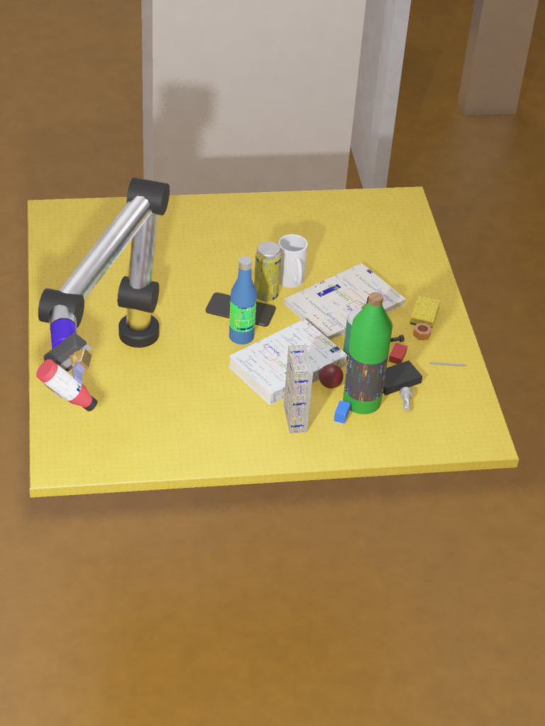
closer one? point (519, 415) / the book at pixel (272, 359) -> The book at pixel (272, 359)
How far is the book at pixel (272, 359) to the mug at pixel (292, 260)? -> 0.31 metres
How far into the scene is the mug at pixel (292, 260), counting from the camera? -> 3.40 metres
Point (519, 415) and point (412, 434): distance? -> 1.37 metres
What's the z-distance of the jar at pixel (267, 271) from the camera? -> 3.34 metres
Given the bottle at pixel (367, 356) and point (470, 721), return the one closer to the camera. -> The bottle at pixel (367, 356)
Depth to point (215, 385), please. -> 3.19 metres
